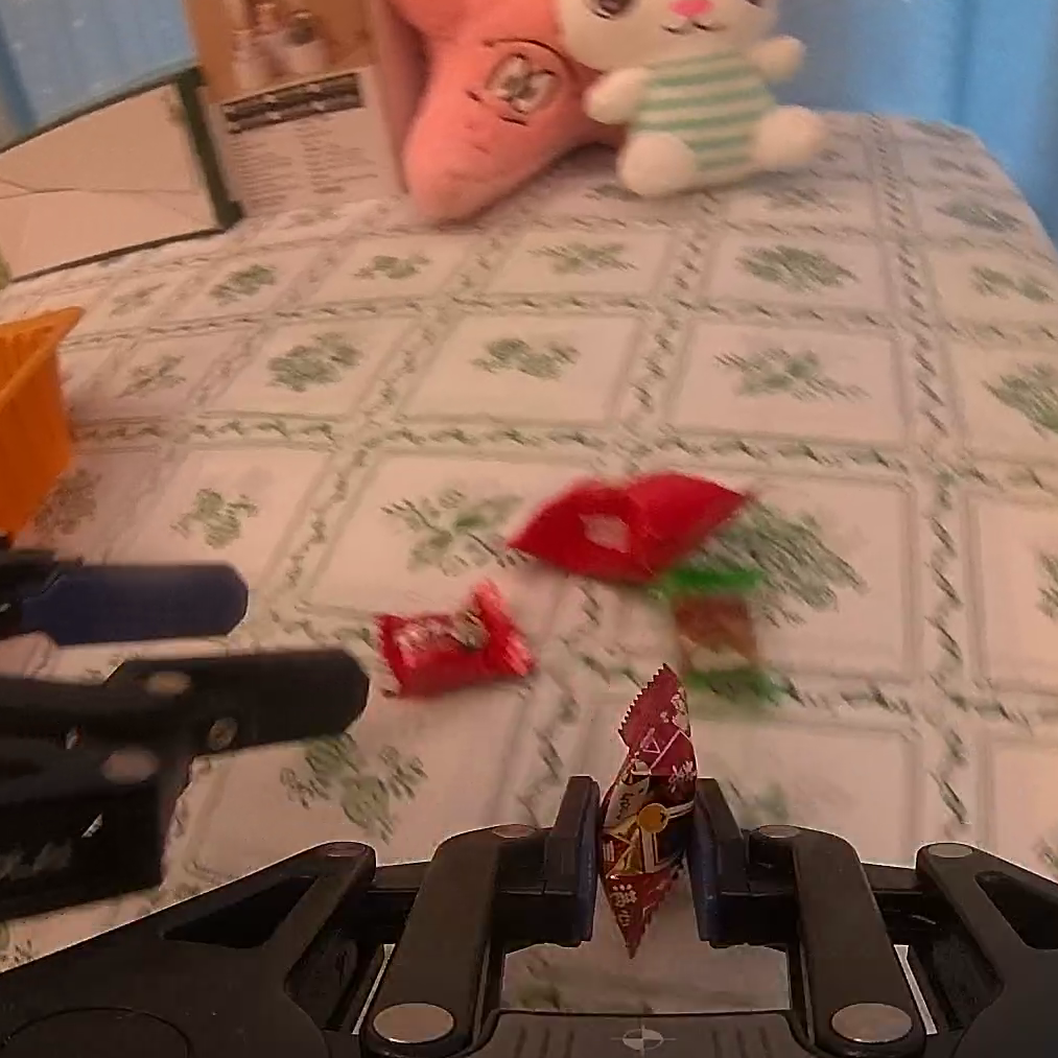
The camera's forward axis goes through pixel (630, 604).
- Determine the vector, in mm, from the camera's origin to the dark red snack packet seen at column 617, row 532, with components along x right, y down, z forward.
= -6, -21, 211
